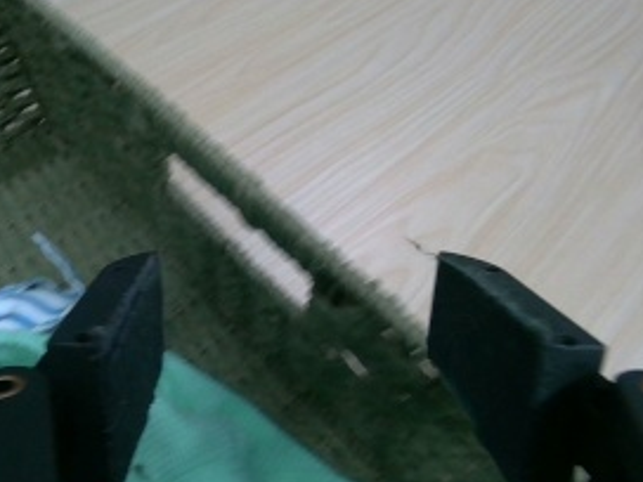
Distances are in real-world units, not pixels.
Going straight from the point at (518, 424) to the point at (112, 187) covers 9.9 inches.
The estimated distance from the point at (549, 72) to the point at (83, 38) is 13.8 inches.
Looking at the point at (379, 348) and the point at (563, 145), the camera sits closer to the point at (379, 348).
